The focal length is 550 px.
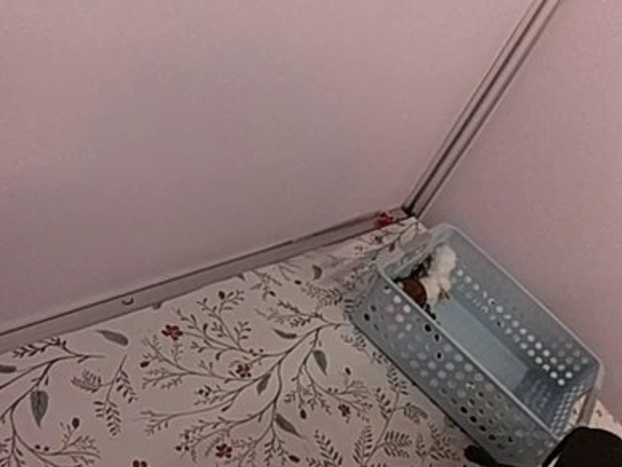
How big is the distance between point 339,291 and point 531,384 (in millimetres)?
296

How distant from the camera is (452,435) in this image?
0.549m

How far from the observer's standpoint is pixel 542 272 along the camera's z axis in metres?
0.813

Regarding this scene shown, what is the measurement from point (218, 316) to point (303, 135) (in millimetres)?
204

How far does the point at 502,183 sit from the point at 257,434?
1.881ft

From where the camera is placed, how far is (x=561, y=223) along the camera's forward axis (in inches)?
30.65

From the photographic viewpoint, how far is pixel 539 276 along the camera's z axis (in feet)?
2.686

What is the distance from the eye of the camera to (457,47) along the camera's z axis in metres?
0.655

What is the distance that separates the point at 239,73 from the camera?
428 millimetres

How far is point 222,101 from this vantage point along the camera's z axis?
0.438m

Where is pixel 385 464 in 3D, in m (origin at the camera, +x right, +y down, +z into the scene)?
(0.071, 0.218, 0.483)

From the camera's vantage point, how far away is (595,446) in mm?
338

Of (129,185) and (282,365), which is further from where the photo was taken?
(282,365)

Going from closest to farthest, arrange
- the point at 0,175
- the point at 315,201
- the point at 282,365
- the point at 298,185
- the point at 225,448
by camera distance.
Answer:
the point at 0,175
the point at 225,448
the point at 282,365
the point at 298,185
the point at 315,201

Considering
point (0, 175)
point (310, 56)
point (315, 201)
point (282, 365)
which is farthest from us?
point (315, 201)

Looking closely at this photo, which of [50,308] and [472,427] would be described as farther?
[472,427]

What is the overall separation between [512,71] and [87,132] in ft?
2.096

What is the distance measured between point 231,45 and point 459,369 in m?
0.385

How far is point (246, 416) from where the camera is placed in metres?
0.462

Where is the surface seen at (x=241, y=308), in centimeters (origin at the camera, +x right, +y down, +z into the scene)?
(-7.2, 7.8, 55.8)

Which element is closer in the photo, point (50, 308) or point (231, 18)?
point (231, 18)

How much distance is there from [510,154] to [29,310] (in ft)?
2.300

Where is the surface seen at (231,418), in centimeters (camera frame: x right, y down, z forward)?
(-6.9, 16.0, 45.4)
